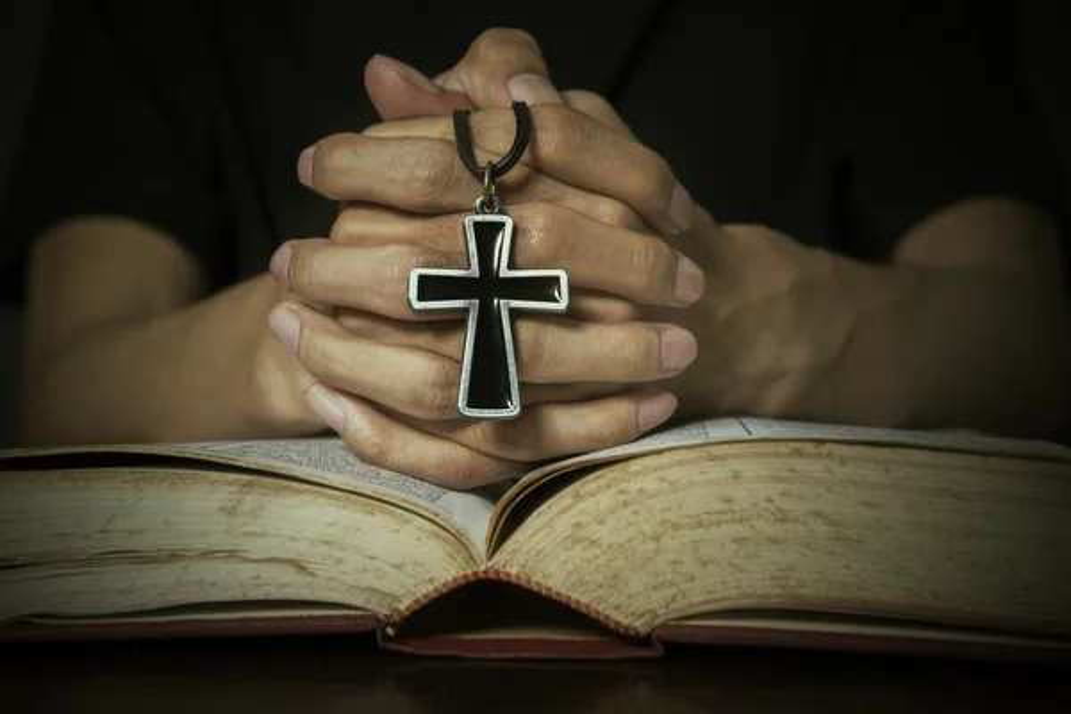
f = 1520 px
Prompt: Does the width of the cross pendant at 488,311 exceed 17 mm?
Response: yes

